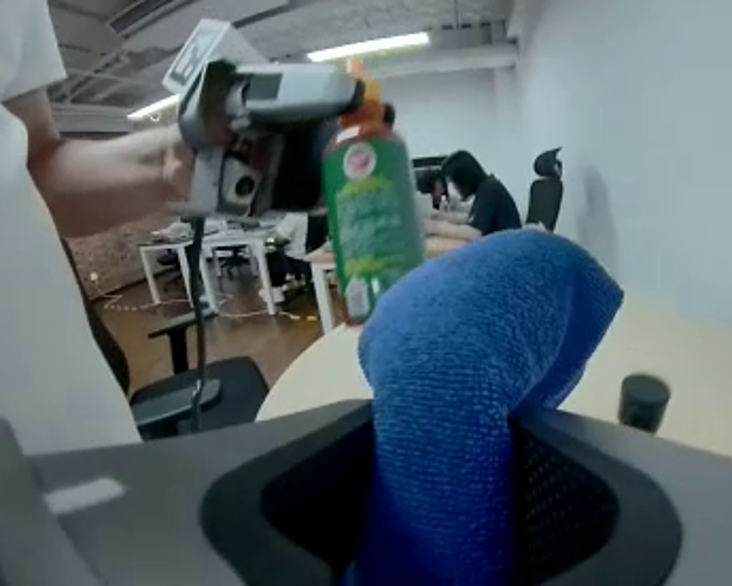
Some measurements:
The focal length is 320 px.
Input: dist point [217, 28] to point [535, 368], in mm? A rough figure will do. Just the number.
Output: 293
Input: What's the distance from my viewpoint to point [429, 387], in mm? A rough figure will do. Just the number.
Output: 84
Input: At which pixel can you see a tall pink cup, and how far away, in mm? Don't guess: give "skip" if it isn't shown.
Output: skip
